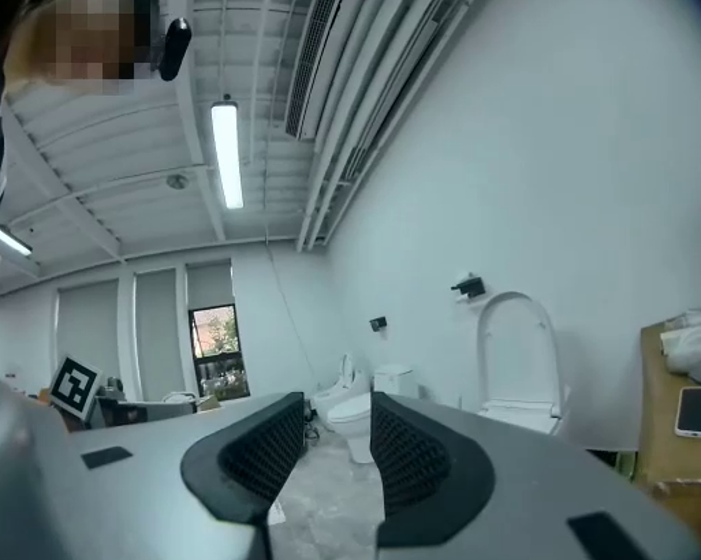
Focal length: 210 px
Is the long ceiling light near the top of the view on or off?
It is on.
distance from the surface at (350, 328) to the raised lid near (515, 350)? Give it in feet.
Approximately 7.4 feet.
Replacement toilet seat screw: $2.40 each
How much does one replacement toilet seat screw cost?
One replacement toilet seat screw costs $2.40.
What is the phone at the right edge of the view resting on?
The phone is resting on a brown, cardboard-like surface.
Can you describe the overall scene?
A gripper with two dark textured pads points into a pale room where several toilets stand along a plain wall. Pipes and long lights run across the high ceiling, and tall windows line the far wall. A black-and-white square marker sits among clutter on the left, and a phone lies on a brown surface on the right.
